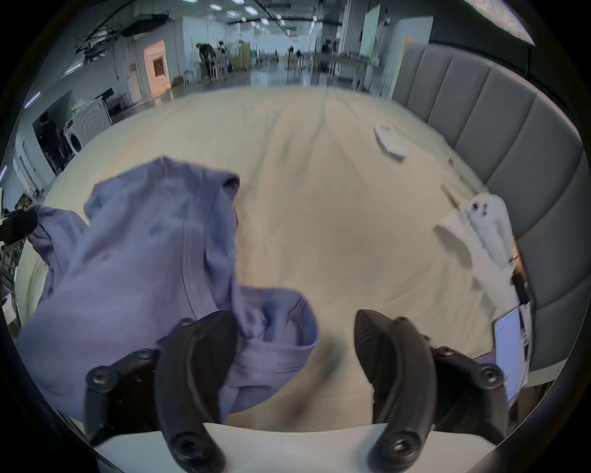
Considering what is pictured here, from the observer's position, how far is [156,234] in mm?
187

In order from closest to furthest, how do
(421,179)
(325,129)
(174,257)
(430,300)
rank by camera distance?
(430,300), (174,257), (421,179), (325,129)

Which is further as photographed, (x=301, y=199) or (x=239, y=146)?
(x=239, y=146)

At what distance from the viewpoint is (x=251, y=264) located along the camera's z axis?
138mm

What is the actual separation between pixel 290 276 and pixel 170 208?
8.46 inches

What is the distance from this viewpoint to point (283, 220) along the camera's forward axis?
0.165 meters

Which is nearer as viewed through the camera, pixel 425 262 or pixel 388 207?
pixel 425 262

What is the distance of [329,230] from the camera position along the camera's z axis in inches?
6.35

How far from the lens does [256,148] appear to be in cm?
23.2

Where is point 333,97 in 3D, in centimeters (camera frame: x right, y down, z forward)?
(12.4, -46.1, 45.3)

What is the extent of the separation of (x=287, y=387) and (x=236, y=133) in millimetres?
357

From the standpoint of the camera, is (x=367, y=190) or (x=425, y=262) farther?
(x=367, y=190)

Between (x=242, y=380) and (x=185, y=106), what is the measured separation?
71.4 cm

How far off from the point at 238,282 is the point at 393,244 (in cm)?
15.8

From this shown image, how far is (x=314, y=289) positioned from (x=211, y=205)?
17.5 cm

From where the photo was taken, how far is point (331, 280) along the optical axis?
135 millimetres

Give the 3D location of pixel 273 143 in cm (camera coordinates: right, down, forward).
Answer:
(-3.4, -14.1, 24.2)

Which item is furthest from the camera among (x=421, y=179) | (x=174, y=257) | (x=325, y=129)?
(x=325, y=129)

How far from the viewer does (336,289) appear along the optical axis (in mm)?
131

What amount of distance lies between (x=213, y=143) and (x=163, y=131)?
0.715ft

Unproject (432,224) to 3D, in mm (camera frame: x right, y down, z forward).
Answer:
(172, -15, 176)

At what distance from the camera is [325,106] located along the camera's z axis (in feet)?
1.243

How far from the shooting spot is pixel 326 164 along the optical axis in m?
0.218
